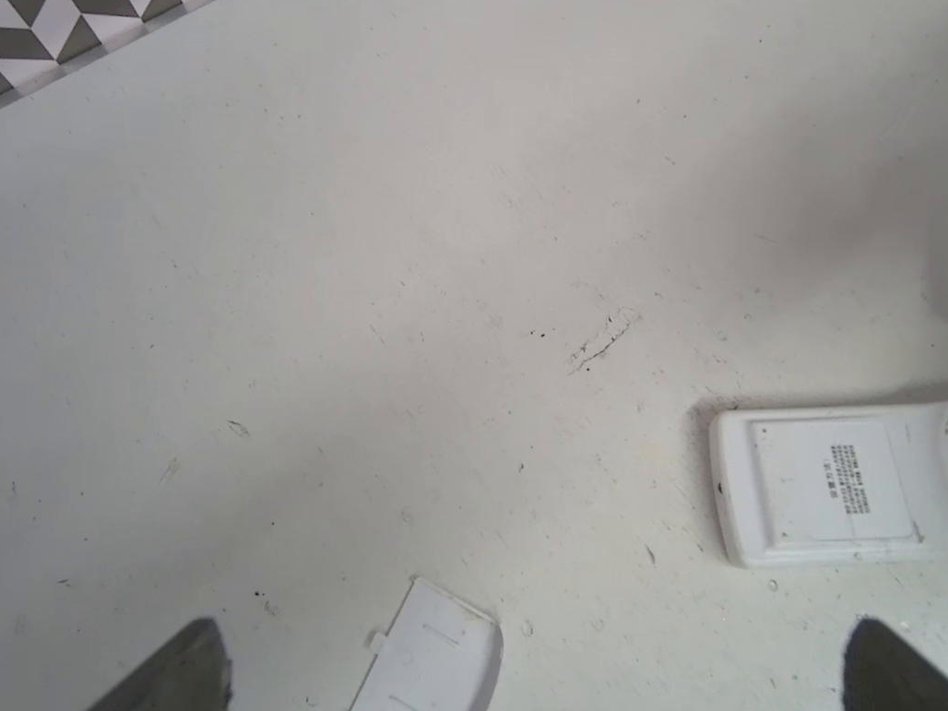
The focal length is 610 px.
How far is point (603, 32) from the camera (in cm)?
35.5
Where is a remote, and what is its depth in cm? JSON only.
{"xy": [900, 493], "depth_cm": 24.4}
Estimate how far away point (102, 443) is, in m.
0.25
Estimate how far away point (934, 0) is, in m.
0.37
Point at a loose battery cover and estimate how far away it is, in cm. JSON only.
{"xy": [425, 690], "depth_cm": 21.8}
